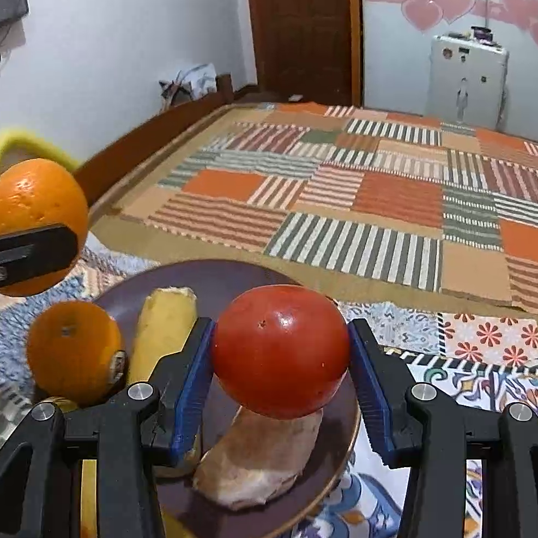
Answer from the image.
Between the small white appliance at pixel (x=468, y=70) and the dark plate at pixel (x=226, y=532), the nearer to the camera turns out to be the dark plate.
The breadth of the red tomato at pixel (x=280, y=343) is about 46 millimeters.
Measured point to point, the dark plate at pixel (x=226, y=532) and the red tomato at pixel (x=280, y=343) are 95 millimeters apart.
